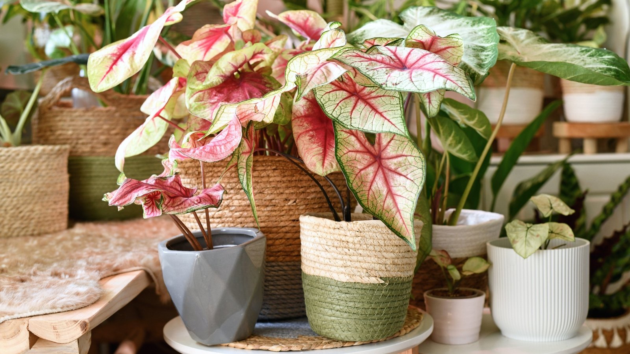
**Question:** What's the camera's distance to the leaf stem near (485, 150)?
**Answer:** 1213 millimeters

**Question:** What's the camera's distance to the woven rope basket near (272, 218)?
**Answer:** 1129 millimeters

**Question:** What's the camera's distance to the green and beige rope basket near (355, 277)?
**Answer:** 992 millimeters

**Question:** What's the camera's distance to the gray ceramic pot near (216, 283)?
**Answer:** 993 millimeters

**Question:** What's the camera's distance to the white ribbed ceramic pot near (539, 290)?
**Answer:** 1101 millimeters

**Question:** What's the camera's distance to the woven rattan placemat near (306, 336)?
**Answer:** 1068 millimeters

